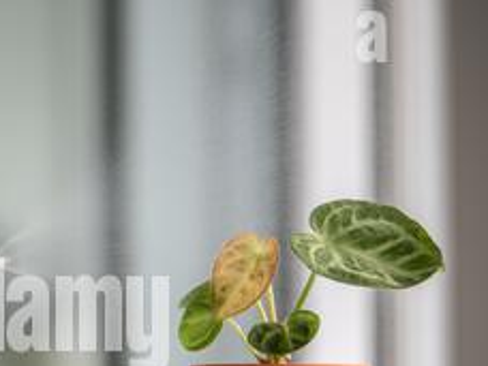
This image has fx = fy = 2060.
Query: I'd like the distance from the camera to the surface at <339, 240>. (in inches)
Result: 38.9 inches.
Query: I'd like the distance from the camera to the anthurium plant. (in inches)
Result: 38.9 inches.
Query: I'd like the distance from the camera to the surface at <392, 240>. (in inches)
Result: 38.5 inches.
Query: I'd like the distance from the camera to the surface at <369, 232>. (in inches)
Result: 38.7 inches.
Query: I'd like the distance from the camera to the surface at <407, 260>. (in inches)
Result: 38.4 inches.
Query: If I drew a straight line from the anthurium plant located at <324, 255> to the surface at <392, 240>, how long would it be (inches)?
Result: 1.3 inches.
